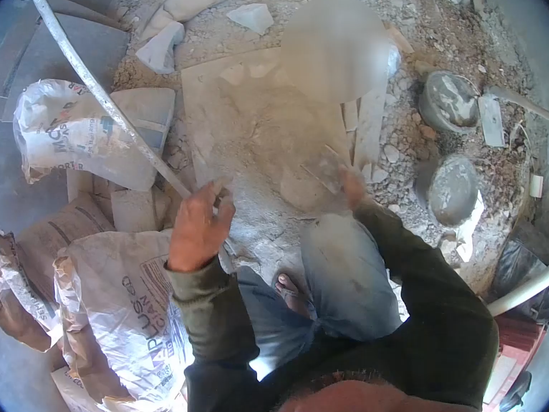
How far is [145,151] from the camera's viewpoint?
52.2 cm

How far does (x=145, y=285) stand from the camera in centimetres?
32.1

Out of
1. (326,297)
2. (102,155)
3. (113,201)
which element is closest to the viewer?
(326,297)

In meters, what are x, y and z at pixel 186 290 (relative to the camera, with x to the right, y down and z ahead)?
(-0.107, 0.103, 0.239)

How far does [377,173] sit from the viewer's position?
675mm

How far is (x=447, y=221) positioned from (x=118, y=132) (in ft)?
3.388

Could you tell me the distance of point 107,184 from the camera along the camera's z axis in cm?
67.0

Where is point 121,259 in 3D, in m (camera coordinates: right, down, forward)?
(-0.257, 0.091, 0.299)

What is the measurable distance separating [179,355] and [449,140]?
42.21 inches

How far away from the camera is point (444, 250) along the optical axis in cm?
66.5

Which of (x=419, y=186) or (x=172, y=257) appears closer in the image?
(x=172, y=257)

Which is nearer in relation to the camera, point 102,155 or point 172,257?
point 172,257

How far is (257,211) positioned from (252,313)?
0.393m

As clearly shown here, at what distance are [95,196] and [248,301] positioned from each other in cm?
76.5

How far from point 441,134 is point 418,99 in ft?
0.535

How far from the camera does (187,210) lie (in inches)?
10.05

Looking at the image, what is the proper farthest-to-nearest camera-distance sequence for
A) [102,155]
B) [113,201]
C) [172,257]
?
[113,201], [102,155], [172,257]

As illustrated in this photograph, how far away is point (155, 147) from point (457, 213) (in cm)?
98.1

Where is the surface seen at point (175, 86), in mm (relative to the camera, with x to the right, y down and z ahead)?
(-352, -425, 647)

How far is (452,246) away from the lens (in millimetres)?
654

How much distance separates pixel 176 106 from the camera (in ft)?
2.209

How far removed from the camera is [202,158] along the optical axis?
682 mm

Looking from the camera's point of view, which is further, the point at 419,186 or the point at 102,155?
the point at 419,186
